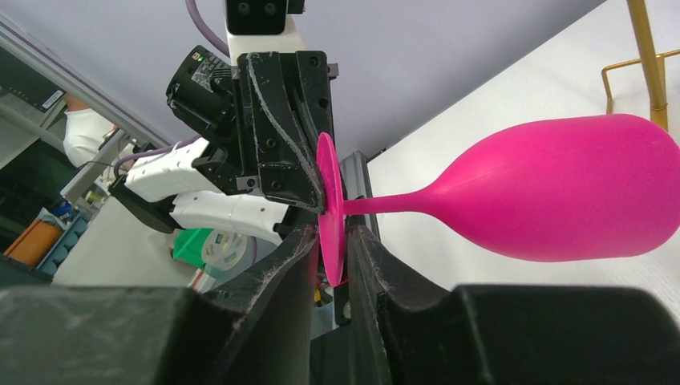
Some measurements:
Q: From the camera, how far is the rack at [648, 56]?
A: 300 mm.
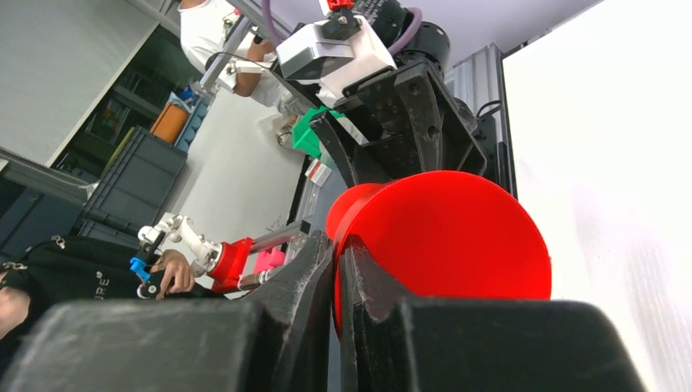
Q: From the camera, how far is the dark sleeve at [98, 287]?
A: 1124 mm.
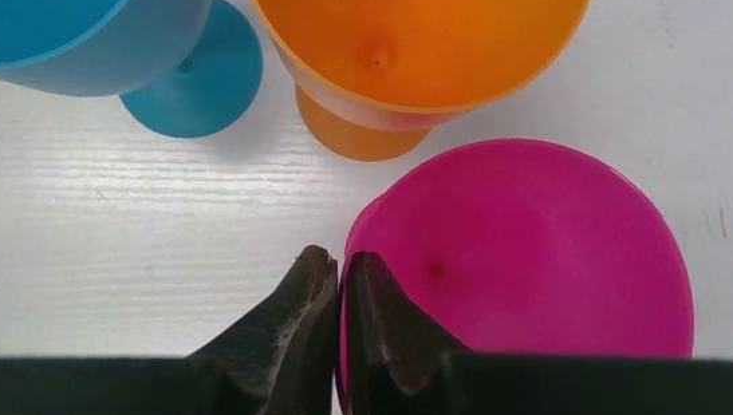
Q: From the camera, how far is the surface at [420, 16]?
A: 213 mm.
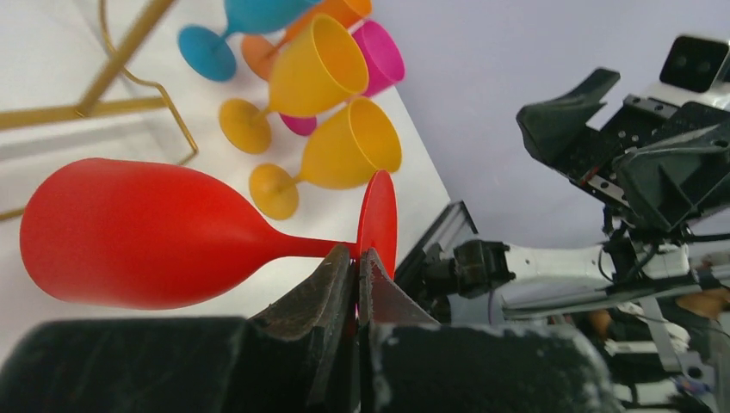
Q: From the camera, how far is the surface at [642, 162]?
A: 239 mm.
